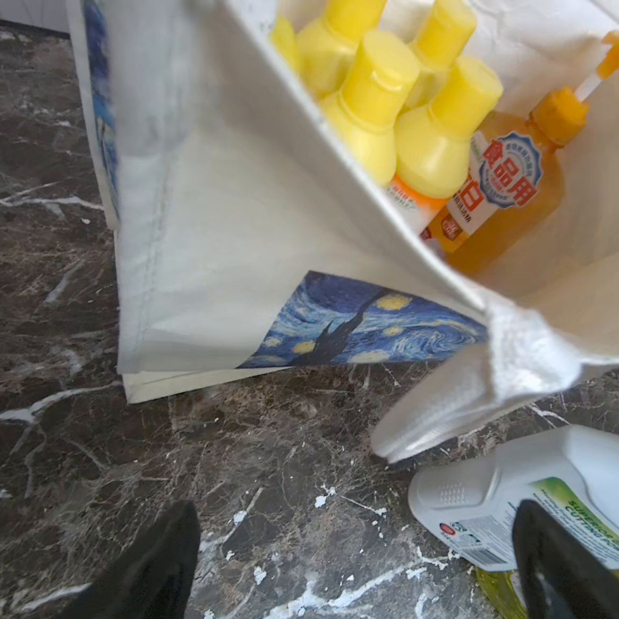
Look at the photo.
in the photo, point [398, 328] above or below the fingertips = above
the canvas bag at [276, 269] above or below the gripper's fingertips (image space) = above
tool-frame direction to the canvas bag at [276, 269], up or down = up
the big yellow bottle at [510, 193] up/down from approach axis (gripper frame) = up by 44mm
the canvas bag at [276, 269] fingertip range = 78mm
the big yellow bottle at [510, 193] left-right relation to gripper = right
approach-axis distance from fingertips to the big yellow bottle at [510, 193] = 224mm
